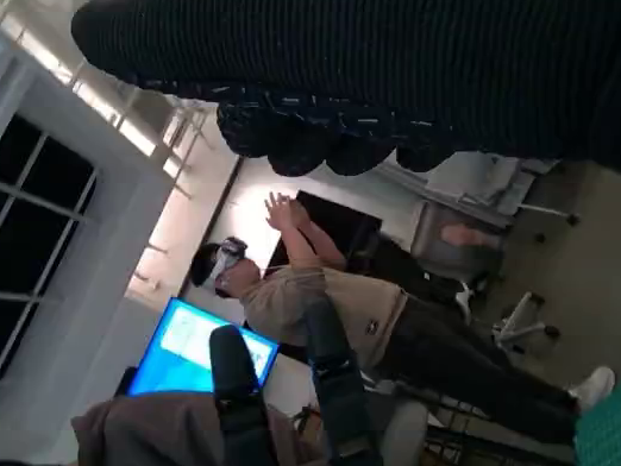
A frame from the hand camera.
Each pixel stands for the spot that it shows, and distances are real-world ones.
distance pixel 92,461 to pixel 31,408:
2.99m.
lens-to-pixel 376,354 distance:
1.64m.
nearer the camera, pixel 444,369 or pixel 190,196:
Pixel 444,369.
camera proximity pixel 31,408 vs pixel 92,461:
Pixel 92,461.
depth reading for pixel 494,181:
3.28m.
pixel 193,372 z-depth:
2.97m.
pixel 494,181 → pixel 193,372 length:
2.34m.
